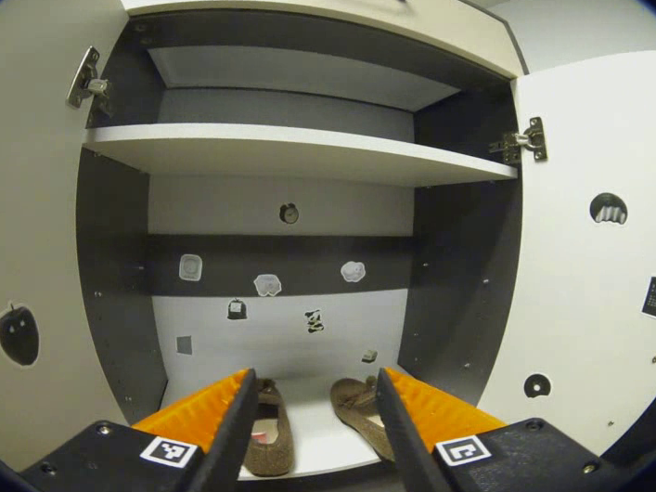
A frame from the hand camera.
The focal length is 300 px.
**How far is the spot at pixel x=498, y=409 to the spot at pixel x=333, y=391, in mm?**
296 millimetres

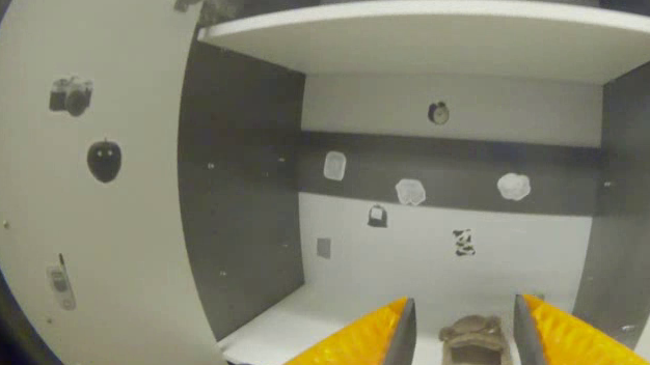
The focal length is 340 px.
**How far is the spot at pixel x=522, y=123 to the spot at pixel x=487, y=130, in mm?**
54 millimetres

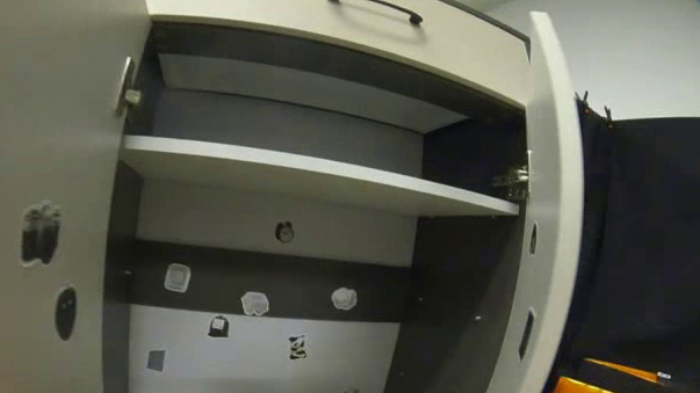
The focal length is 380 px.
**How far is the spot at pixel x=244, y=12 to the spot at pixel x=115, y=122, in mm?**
191 millimetres

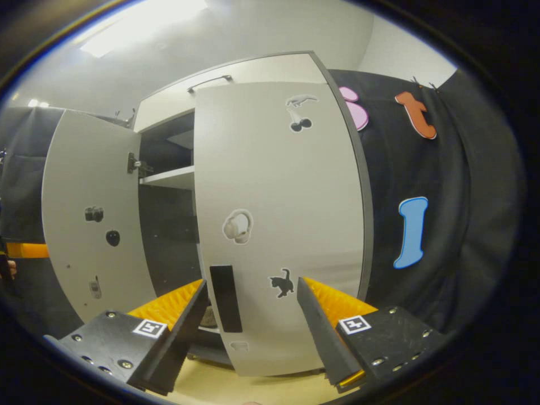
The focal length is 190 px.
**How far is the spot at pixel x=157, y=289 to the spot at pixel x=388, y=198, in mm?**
794 millimetres

